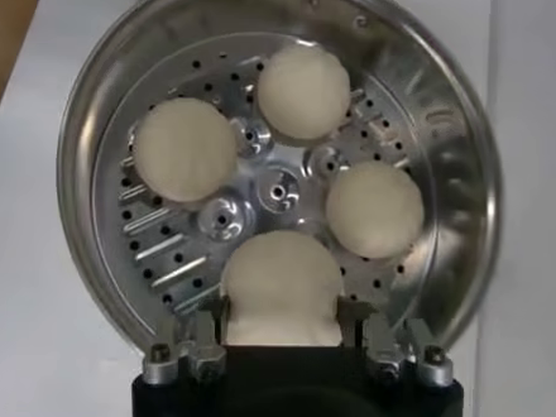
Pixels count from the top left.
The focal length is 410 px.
Which is more close to camera, the spot at pixel (533, 13) or the spot at pixel (383, 114)?
The spot at pixel (383, 114), I think.
Which is more close to camera, the spot at pixel (363, 244) or the spot at pixel (34, 416)?
The spot at pixel (363, 244), I think.
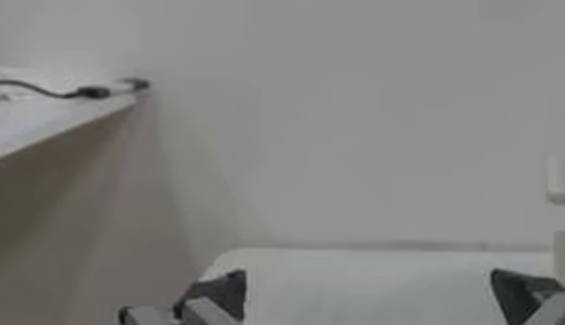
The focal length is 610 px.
Which is more close to camera, the spot at pixel (415, 121) or the spot at pixel (110, 175)?
The spot at pixel (415, 121), I think.
